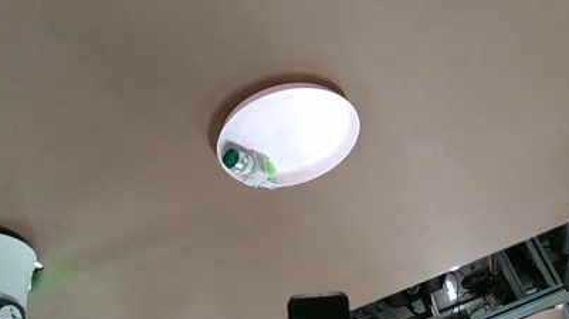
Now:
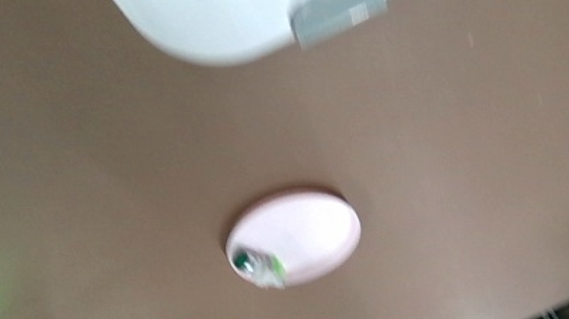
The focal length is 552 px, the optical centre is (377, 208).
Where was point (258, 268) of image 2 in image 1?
[249, 168]
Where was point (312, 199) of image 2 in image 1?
[310, 93]
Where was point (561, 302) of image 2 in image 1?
[552, 227]
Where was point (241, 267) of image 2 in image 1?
[231, 166]
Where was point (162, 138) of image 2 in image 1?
[145, 5]
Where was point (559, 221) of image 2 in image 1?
[563, 138]
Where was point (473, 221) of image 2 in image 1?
[476, 131]
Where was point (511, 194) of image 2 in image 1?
[518, 104]
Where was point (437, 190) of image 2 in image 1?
[443, 93]
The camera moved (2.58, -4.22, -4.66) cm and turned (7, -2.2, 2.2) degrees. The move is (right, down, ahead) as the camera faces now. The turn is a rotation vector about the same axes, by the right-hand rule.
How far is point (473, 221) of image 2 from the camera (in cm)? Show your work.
In image 1: (476, 131)
Lens distortion: small
Corrected for the turn = (476, 131) rotated by (-7, 2.2, -2.2) degrees = (495, 194)
Parallax in y = 194 - 221 = -27 px
Pixels from centre = 194 - 208 = -14 px
Depth = (focal length * move down - pixels from centre * move ahead) / parallax = (552 * (-4.22) - (-14) * (-4.66)) / (-27) = (-2329.44 - 65.24) / (-27) = -2394.68 / (-27) = 88.7 cm
